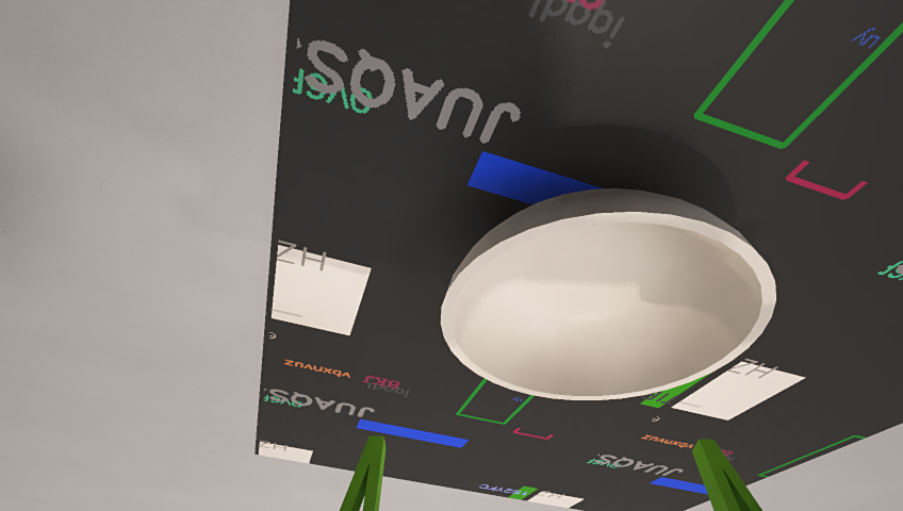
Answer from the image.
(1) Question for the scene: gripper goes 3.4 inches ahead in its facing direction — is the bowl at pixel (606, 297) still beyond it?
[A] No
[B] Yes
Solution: A
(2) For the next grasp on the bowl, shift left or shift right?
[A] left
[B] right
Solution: B
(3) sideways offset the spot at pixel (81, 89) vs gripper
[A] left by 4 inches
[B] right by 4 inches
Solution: A
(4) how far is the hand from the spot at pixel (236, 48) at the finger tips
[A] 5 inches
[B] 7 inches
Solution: A
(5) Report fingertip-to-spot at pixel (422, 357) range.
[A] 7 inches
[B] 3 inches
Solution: B
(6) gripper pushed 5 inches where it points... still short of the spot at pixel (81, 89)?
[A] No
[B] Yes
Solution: A
